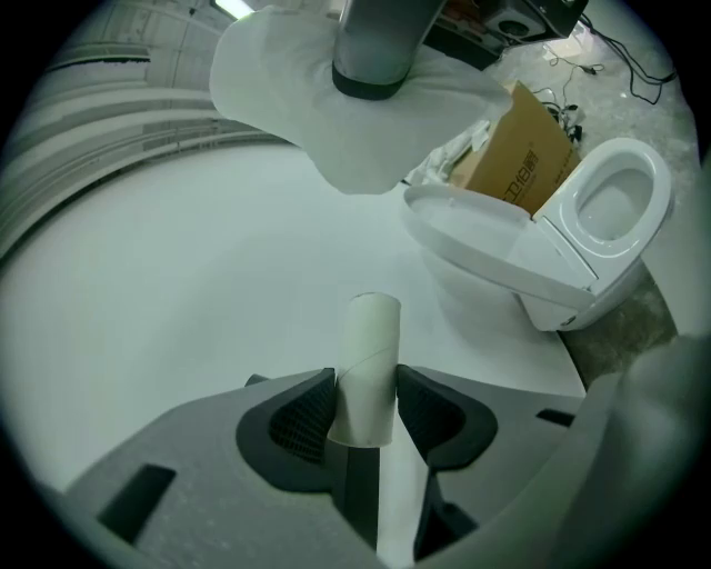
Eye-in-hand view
Prompt: Find the distance between point (326,276) and point (244,279). Answer in centimeters.
Response: About 13.2 cm.

Prompt: What is the distance between the camera and the bare cardboard tube? Answer in centimeters.
Response: Maybe 10.7 cm.

